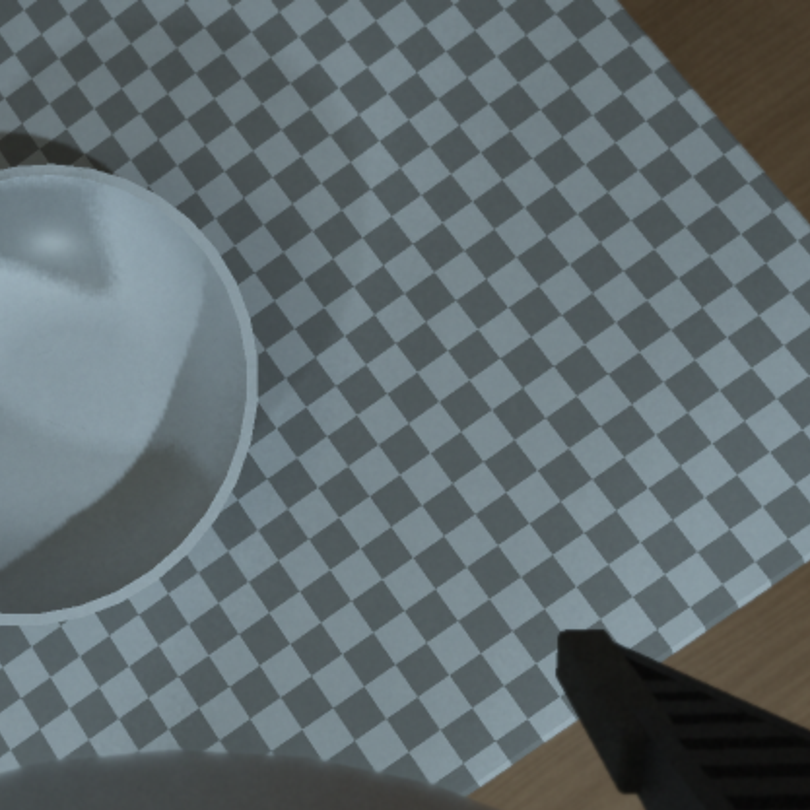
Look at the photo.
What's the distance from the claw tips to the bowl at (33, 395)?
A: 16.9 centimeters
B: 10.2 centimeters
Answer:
A
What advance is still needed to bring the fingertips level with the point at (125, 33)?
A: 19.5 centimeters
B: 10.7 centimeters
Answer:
A
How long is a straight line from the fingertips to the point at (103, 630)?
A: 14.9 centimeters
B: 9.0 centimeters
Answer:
A
